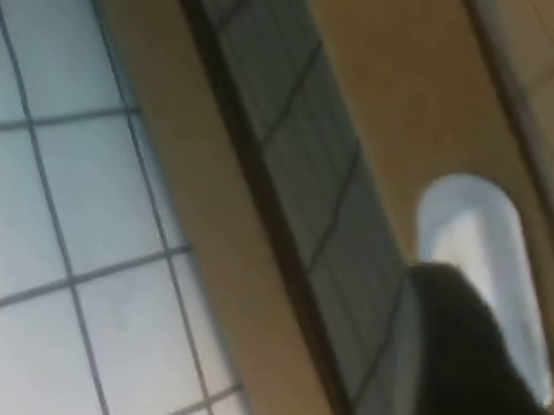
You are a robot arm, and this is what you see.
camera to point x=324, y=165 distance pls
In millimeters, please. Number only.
305
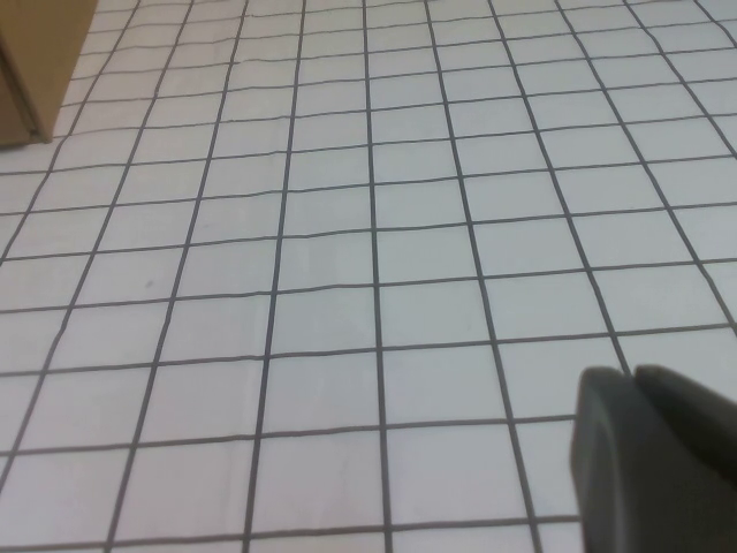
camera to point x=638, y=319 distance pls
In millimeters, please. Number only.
289
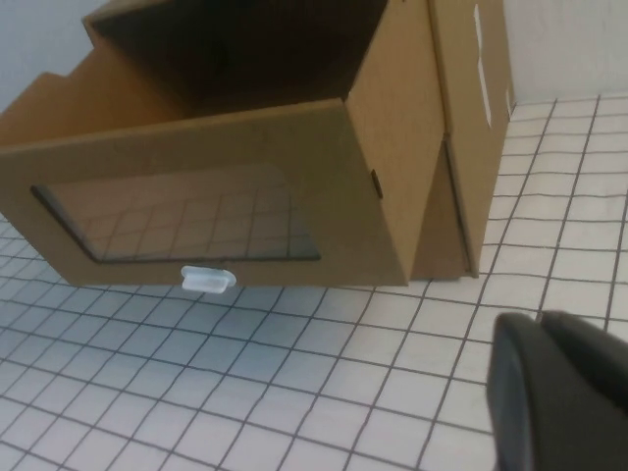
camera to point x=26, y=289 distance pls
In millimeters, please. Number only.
757
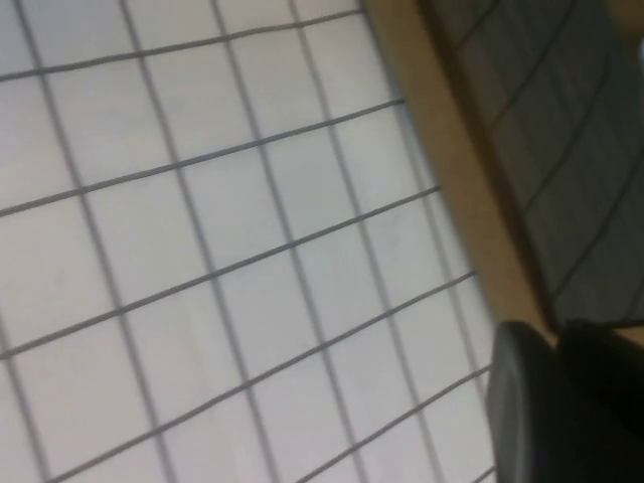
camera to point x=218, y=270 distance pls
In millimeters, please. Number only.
259
